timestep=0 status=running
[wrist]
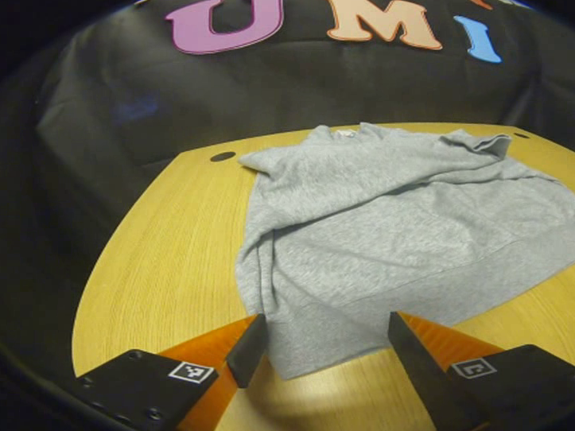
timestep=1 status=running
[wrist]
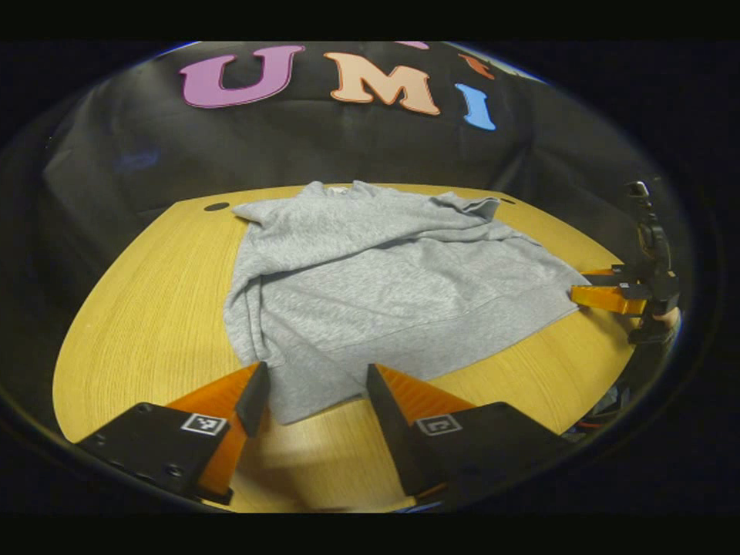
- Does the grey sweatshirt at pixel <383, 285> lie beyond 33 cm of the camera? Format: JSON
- {"answer": false}
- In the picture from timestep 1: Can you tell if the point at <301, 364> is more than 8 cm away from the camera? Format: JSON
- {"answer": true}
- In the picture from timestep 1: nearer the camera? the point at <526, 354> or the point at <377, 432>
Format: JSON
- {"answer": "point at <377, 432>"}
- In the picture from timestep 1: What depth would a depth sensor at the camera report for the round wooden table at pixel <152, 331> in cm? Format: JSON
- {"answer_cm": 14.6}
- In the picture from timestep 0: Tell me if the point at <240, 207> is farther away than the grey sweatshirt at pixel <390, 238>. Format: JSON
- {"answer": true}
